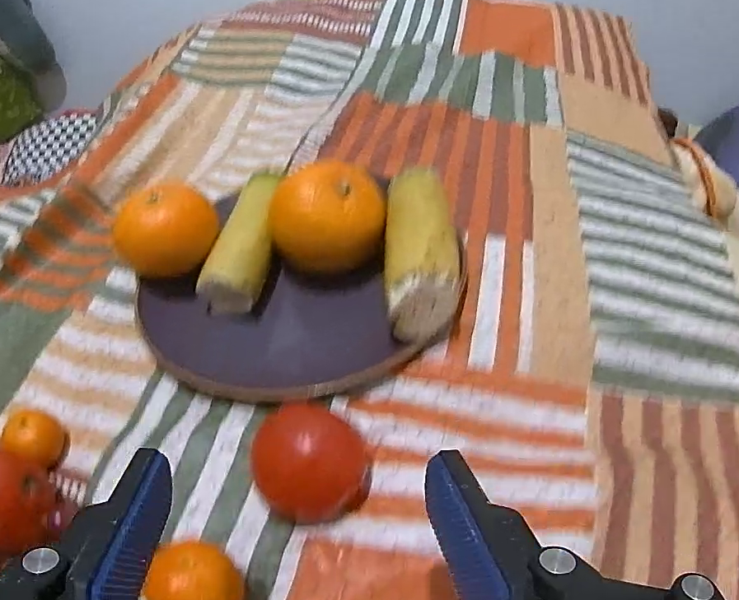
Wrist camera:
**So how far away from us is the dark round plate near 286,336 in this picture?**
10.4 inches

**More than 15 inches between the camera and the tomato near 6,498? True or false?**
false

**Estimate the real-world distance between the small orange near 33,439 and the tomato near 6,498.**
1.7 inches

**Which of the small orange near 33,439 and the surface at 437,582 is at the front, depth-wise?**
the surface at 437,582

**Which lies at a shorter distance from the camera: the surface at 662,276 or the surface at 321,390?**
the surface at 321,390

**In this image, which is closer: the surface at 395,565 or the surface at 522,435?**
the surface at 395,565

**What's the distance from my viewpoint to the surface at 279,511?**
7.1 inches

